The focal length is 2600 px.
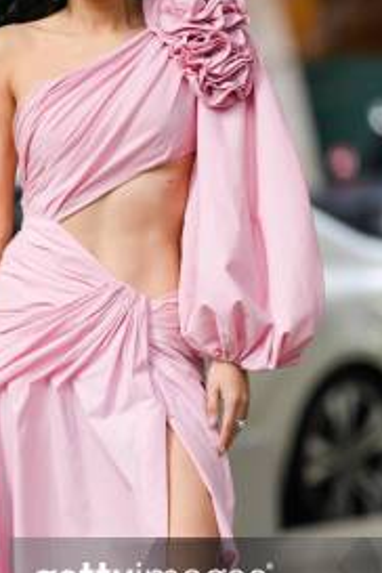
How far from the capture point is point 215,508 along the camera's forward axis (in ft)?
15.6

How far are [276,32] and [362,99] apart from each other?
9.10 ft

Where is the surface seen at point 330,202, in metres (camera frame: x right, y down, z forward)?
(1.19, -0.72, 22.36)

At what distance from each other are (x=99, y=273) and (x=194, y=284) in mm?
178

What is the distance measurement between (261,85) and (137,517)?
0.83 m

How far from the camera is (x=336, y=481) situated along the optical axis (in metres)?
10.7

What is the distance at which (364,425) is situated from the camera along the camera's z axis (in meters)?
10.8

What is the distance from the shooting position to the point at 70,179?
4.74m

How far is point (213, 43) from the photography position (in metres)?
4.71

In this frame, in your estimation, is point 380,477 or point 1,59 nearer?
point 1,59

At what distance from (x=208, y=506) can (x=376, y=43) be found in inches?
1238

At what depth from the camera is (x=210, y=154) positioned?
15.5 feet

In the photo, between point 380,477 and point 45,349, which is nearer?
point 45,349

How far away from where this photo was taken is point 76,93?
4724 mm

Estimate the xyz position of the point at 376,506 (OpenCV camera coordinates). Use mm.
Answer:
(781, 926, 10925)

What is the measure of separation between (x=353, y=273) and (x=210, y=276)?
624 cm

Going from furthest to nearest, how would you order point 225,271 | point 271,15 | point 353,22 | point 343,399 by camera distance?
point 353,22 > point 271,15 > point 343,399 > point 225,271

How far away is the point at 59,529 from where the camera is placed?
476 centimetres

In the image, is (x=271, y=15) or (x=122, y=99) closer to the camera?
(x=122, y=99)

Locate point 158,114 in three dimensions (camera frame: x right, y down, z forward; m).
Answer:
(-0.06, -0.31, 4.73)

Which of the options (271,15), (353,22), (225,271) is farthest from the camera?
(353,22)

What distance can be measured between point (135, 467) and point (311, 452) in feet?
19.5

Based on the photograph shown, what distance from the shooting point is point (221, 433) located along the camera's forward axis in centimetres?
477
